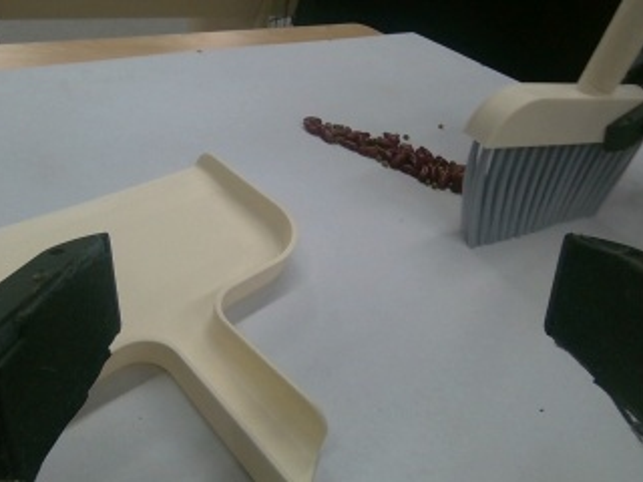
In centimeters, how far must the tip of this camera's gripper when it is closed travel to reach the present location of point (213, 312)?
8.6

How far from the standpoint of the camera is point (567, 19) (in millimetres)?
870

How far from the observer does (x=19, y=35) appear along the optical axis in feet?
3.99

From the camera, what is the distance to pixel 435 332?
0.734ft

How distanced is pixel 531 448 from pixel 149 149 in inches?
10.50

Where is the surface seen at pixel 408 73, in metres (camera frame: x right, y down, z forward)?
(0.104, -0.203, 0.537)

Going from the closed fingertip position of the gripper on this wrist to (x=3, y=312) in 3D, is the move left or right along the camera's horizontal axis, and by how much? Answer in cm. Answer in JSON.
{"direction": "left", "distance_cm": 4.7}

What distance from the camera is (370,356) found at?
202mm

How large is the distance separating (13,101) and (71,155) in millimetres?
81

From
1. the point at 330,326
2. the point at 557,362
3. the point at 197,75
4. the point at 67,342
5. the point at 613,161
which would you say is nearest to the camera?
the point at 67,342

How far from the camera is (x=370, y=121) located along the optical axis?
400mm

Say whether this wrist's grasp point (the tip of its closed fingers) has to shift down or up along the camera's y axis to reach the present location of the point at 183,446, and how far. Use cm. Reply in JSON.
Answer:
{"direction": "down", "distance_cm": 7.1}

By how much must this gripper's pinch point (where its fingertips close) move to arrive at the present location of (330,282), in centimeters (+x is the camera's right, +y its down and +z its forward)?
(0.4, 2.0, 12.0)

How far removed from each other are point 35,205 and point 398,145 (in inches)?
10.46

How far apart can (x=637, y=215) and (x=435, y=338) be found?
0.27m

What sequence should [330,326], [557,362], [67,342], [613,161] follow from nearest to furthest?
[67,342] < [330,326] < [557,362] < [613,161]

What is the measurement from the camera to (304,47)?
1.718ft

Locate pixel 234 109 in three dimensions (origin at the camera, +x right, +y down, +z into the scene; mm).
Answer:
(-72, -108, 355)

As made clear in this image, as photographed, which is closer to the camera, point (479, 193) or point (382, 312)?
point (382, 312)

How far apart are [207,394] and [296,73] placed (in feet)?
1.23

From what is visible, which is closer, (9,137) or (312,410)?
(312,410)

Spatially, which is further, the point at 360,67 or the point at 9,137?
the point at 360,67

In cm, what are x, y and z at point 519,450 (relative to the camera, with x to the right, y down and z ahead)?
(8.1, 8.7, 18.6)

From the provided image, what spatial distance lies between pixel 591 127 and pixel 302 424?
24.9cm

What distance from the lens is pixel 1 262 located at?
18.3 cm

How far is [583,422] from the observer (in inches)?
8.08

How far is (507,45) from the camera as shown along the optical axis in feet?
3.18
